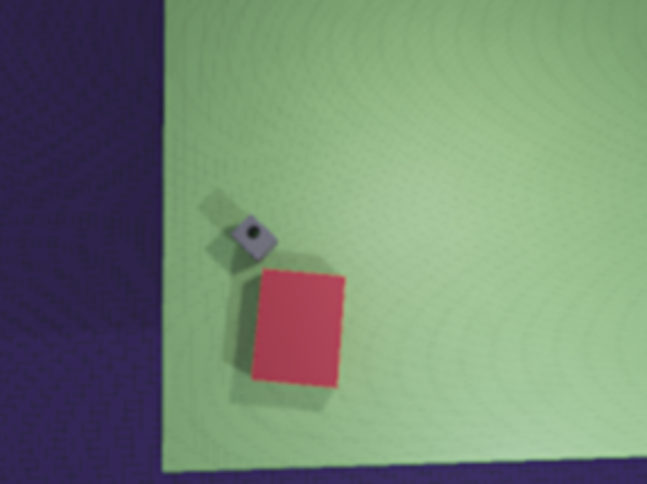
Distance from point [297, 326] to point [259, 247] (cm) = 14
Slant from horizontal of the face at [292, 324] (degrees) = 0
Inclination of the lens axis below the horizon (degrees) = 80
